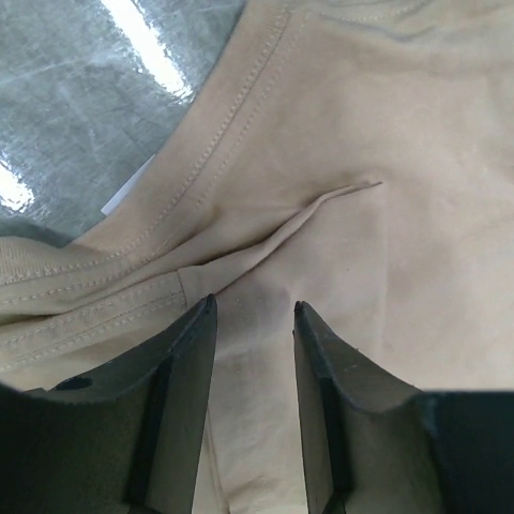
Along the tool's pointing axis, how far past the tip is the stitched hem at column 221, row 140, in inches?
approximately 2.4 in
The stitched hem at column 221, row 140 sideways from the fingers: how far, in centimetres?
left: 1.5 cm
